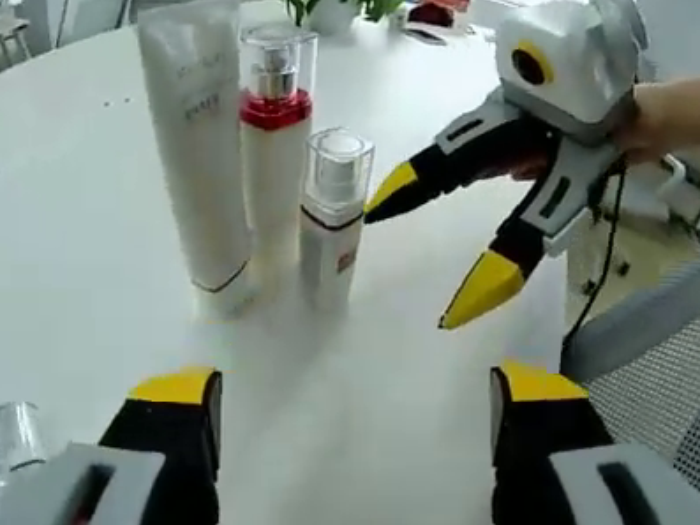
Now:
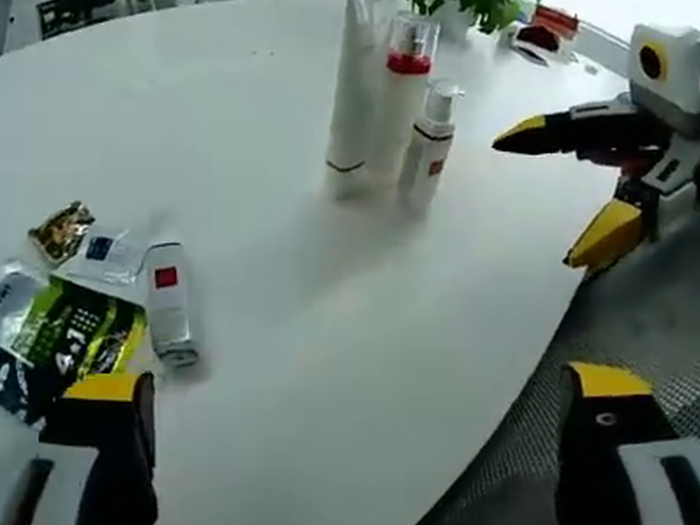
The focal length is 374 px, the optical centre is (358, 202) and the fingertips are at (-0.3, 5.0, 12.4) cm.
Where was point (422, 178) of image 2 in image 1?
[329, 277]
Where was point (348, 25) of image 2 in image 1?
[150, 83]
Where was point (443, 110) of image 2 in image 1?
[342, 182]
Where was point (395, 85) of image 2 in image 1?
[263, 141]
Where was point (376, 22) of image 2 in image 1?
[206, 60]
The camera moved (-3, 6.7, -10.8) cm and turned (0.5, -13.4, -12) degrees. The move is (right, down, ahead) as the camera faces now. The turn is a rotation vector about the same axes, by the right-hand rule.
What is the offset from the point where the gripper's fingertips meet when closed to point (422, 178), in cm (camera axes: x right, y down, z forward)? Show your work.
Same point in image 1: (329, 277)
Lens distortion: small
With the camera's turn undone = (329, 277) rotated by (-0.5, 13.4, 12) degrees = (401, 282)
Parallax in y = 282 − 178 = 104 px
Pixels from centre = 282 − 202 = 80 px
Depth = (focal length × move down − pixels from centre × move ahead) ÷ parallax = (374 × 6.7 − 80 × (-10.8)) ÷ 104 = (2505.8 − (-864)) ÷ 104 = 3369.8 ÷ 104 = 32.4 cm
Right of the camera = (x − centre x) × depth ÷ focal length = (422 − 358) × 32.4 ÷ 374 = 5.5 cm
Down from the camera = (y − centre y) × depth ÷ focal length = (178 − 202) × 32.4 ÷ 374 = -2.1 cm
From the fingertips = (right, down, depth) − fingertips = (5.5, -2.1, 32.4) − (-0.3, 5.0, 12.4) = (5.8, -7.1, 20.0) cm
If I closed now, would that point be between the fingertips? no
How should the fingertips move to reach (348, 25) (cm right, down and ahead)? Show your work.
Same point in image 1: (150, 83)
Lens distortion: too large to triangulate
Depth by eye ≈ 24.3 cm
Right of the camera ≈ -0.7 cm
Down from the camera ≈ -12.5 cm
From the fingertips = (right, down, depth) − fingertips = (-0.7, -12.5, 24.3) − (-0.3, 5.0, 12.4) = (-0.4, -17.5, 11.9) cm
If I closed now, would that point be between the fingertips? no
